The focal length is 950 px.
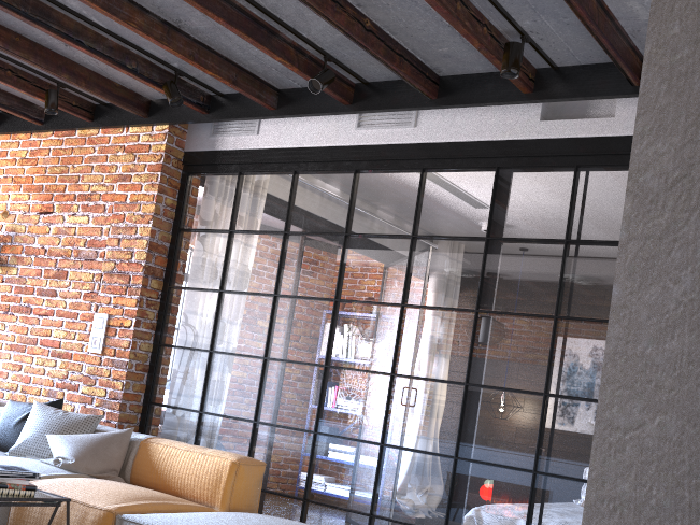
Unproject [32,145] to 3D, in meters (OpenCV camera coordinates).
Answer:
(-2.27, -0.84, 6.76)

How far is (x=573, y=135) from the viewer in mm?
4797

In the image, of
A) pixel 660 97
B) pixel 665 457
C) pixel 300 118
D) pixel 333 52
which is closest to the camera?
pixel 665 457

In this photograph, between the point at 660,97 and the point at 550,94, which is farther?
the point at 550,94

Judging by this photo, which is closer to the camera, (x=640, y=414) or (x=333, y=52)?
(x=640, y=414)

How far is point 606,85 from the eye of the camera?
4528mm

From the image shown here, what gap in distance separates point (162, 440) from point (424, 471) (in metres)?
1.46

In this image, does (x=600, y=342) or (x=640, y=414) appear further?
(x=600, y=342)

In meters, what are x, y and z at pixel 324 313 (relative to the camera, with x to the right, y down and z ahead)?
(-0.15, 0.29, 5.39)

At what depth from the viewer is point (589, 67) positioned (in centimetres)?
459

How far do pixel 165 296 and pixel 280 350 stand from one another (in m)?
0.99

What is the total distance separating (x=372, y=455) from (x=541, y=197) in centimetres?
159

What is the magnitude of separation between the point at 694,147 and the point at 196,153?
223 inches

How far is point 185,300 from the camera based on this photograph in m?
5.96

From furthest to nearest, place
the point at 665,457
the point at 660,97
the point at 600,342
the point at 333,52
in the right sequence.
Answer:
the point at 333,52 → the point at 600,342 → the point at 660,97 → the point at 665,457

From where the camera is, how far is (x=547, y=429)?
4571 mm

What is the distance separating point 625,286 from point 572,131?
430 cm

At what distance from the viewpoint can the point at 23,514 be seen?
173 inches

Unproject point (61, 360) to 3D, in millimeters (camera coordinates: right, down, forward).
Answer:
(-1900, 646, 6154)

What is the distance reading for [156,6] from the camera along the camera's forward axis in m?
4.63

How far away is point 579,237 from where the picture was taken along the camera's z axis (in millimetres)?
4704

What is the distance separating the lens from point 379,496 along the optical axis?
4957mm

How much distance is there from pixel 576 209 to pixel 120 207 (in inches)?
116
